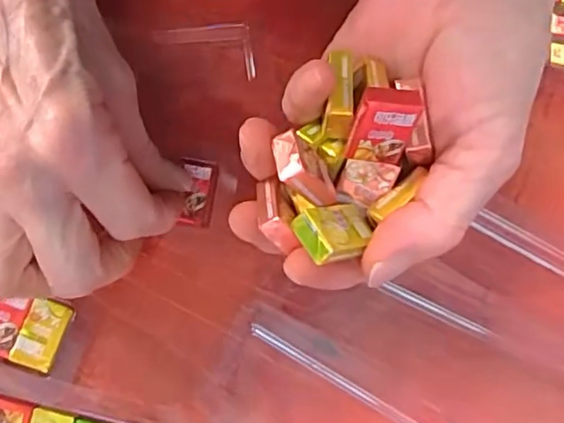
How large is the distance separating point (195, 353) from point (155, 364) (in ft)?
0.05

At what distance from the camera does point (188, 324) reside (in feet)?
0.76

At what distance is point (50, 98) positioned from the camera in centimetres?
16.6

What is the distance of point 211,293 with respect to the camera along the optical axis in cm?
23.4

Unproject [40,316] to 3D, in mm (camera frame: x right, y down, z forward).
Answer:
(-96, 41, 218)

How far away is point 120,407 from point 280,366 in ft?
0.21

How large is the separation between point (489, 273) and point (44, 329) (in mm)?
180

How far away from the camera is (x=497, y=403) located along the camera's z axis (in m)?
0.24

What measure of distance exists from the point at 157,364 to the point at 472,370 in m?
0.12

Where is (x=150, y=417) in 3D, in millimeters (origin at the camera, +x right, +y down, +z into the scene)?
(-52, 78, 220)

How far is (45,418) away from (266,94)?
0.16 m

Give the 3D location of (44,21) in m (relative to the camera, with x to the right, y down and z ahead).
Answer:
(-0.079, -0.063, 0.176)

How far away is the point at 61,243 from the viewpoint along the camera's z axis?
7.15 inches

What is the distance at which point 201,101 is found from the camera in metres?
0.26

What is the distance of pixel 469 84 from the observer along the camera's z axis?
0.18 metres

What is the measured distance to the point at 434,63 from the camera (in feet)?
0.61

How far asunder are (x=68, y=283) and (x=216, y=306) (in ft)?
0.22

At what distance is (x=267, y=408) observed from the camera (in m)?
0.23
